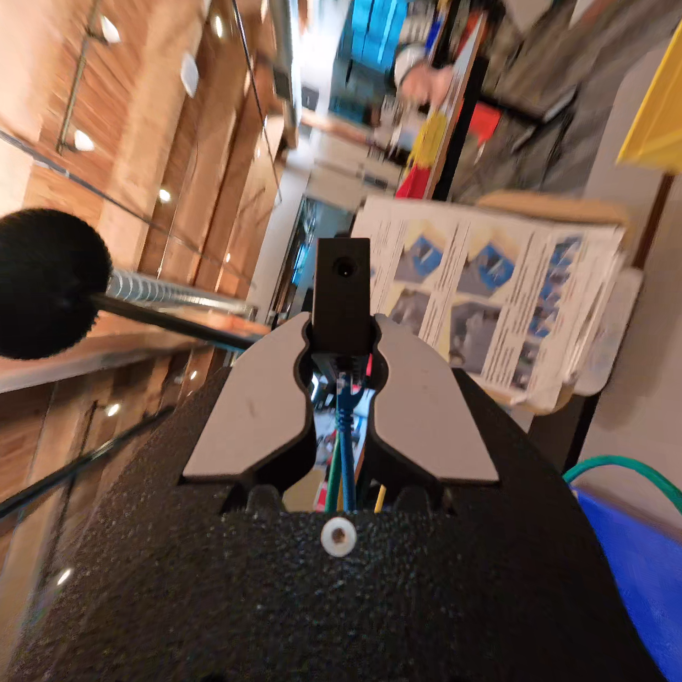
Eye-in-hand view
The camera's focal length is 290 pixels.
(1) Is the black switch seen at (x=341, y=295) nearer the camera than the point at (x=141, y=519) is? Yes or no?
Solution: No.
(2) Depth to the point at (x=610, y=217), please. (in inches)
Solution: 17.2 in.
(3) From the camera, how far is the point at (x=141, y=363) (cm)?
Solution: 411.7 cm.
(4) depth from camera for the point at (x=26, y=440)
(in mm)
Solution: 2739 mm.
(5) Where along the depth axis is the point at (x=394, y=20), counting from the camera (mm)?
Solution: 4644 mm.
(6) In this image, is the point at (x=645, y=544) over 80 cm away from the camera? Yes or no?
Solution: No.
